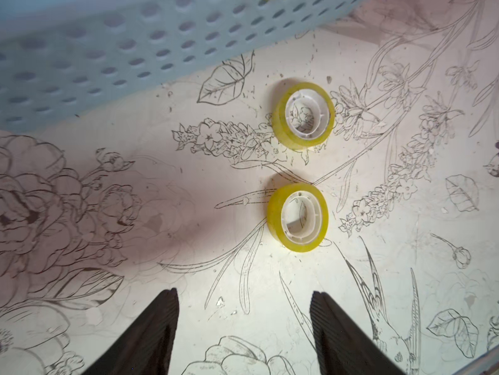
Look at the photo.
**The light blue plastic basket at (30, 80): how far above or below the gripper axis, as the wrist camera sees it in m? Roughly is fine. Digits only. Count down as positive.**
-0.08

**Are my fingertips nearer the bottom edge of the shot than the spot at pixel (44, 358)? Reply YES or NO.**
NO

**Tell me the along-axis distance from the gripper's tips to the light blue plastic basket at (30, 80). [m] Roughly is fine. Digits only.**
0.04

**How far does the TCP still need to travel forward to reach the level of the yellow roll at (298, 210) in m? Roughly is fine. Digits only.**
0.08

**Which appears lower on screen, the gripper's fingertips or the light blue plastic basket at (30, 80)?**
the gripper's fingertips

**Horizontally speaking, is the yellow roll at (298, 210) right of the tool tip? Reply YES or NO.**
YES

